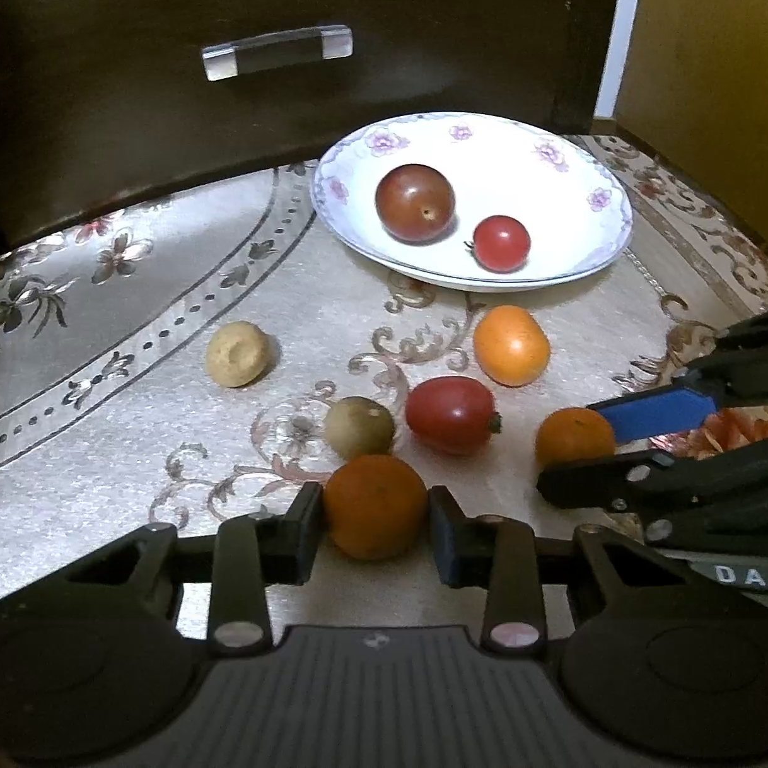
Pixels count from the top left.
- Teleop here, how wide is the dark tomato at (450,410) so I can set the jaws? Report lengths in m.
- Looks like 0.034 meters.
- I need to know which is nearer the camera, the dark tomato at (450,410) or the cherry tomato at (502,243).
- Pretty sure it's the dark tomato.
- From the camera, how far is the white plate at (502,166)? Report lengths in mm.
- It's 281 millimeters away.
